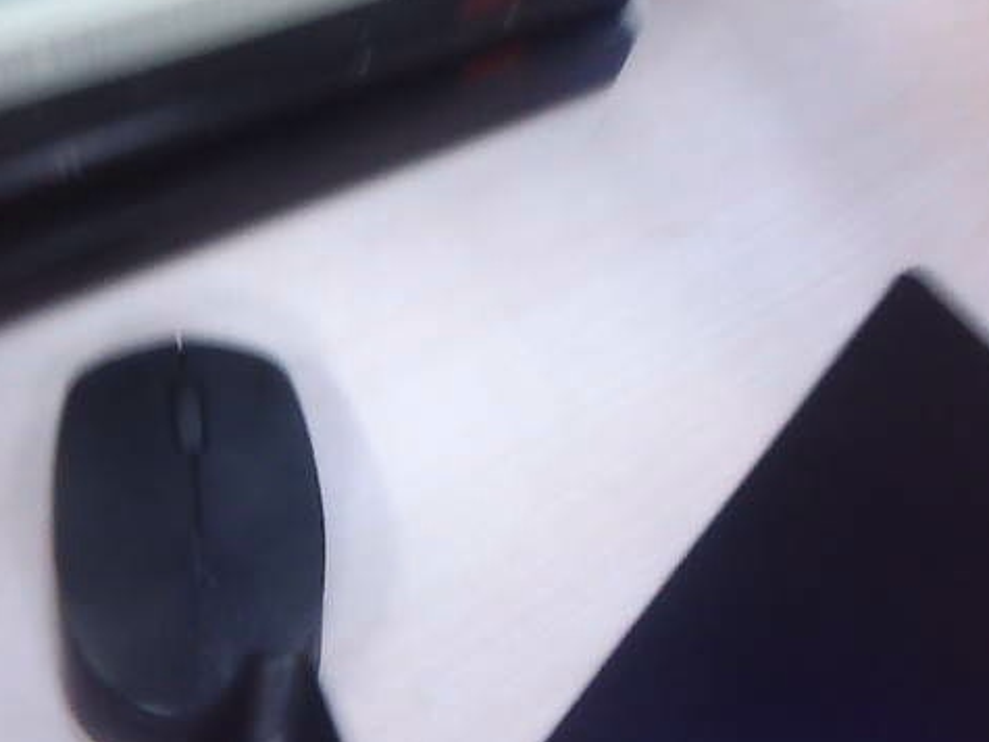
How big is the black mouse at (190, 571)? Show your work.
Actual size ≈ 8.1 cm
Edge pixels: (176, 342), (200, 717)
Apparent size = √((200 - 176)² + (717 - 342)²) = 376 px
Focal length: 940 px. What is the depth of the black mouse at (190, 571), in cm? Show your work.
Depth = focal length × actual size / apparent size = 940 × 8.1 / 376 = 20.2 cm
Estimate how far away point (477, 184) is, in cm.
29.2
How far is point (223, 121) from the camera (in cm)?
23.5
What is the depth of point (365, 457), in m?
0.253
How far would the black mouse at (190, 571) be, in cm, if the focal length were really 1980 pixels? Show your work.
Depth = focal length × actual size / apparent size = 1980 × 8.1 / 376 = 42.7 cm
